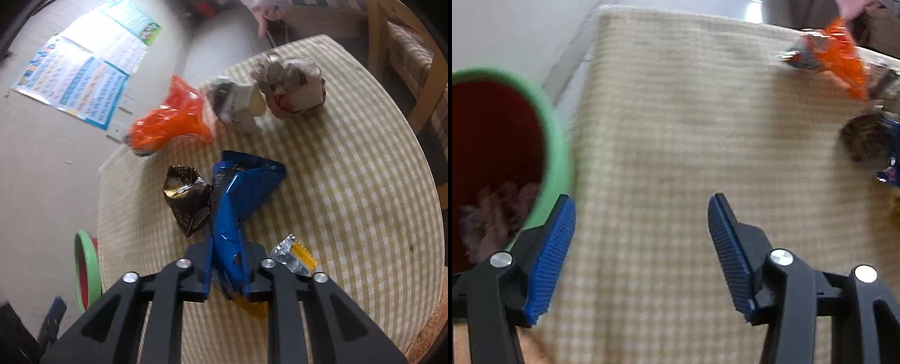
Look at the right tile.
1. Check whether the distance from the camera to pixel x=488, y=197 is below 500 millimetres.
Yes.
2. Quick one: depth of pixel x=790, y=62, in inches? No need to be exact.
13 inches.
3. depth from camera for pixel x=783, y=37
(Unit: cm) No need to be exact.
36 centimetres.
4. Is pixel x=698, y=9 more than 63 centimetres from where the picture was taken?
Yes.
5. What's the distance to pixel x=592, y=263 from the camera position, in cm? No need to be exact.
22 centimetres.
